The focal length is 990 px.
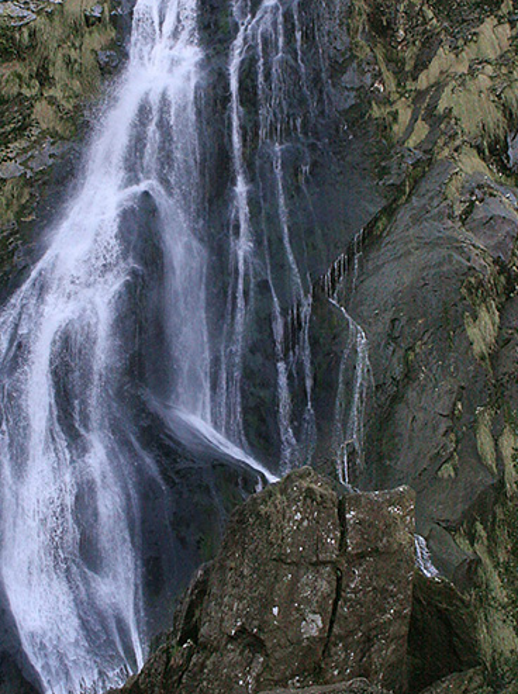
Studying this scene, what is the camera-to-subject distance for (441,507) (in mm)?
17256

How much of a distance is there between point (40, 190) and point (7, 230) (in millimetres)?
1468

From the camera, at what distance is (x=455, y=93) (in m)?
25.0

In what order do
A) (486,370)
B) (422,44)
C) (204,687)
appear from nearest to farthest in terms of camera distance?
(204,687) → (486,370) → (422,44)

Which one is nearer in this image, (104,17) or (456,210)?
(456,210)

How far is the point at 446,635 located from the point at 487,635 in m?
1.93

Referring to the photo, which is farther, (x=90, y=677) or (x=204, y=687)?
(x=90, y=677)

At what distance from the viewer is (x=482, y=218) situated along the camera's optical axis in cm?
2156

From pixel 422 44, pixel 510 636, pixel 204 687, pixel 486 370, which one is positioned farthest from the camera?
pixel 422 44

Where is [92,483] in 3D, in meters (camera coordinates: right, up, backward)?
(-3.11, -2.54, -18.28)

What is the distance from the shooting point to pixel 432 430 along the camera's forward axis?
729 inches

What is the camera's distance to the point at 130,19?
2888cm

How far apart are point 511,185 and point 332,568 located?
45.4ft

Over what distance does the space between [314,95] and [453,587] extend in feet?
50.6

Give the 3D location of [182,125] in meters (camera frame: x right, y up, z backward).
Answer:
(-1.96, 5.58, -25.55)

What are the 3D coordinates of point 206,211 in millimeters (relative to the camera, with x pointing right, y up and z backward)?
(-1269, 3210, -23961)

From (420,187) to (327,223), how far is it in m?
2.24

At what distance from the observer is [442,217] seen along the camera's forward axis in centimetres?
2192

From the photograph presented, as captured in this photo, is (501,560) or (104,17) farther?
(104,17)

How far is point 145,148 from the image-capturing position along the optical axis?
25.3 meters

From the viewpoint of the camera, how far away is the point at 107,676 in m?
15.8

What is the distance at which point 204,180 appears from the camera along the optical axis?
24579mm

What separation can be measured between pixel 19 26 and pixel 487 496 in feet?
60.5
